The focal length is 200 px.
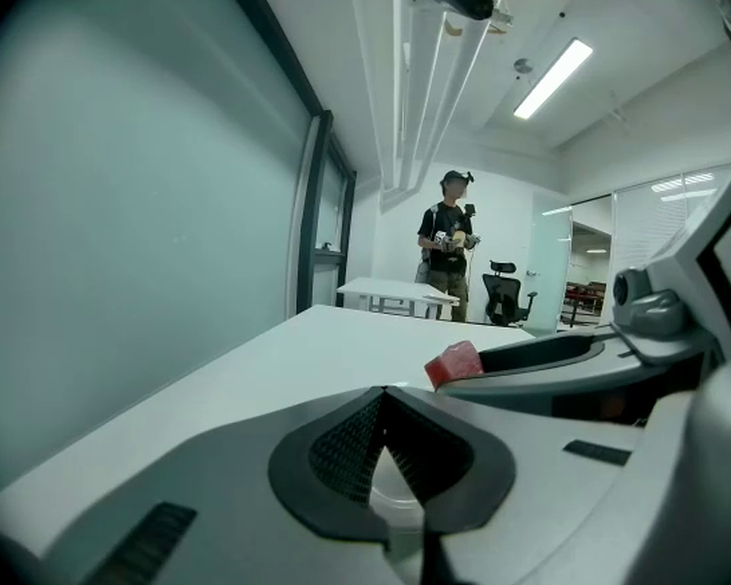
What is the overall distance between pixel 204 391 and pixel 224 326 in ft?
2.062

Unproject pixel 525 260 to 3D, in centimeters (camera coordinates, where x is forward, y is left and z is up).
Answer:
(265.5, -253.2, 50.6)

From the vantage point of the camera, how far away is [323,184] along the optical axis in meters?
1.399

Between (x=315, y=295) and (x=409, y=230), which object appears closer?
(x=315, y=295)

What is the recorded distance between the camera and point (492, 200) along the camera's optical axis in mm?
2620

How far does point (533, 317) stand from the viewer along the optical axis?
276.3cm

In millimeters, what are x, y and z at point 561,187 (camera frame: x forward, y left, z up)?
(2358, -3359, 1851)

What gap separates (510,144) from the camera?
2.430 metres

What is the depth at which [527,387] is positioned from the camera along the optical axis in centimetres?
7.2

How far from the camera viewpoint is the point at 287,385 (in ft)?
0.739

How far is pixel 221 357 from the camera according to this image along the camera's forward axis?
243 mm

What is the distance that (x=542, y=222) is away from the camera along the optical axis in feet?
8.243

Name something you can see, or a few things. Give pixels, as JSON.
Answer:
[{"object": "meat", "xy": [452, 362]}]

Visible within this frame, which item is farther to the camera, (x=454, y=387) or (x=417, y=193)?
(x=417, y=193)

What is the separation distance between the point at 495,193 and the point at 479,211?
1.382ft

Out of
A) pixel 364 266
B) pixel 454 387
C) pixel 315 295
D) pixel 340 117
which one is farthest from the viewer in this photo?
pixel 364 266

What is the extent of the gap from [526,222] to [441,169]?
5.244 feet

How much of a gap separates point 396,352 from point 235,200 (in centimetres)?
74.2
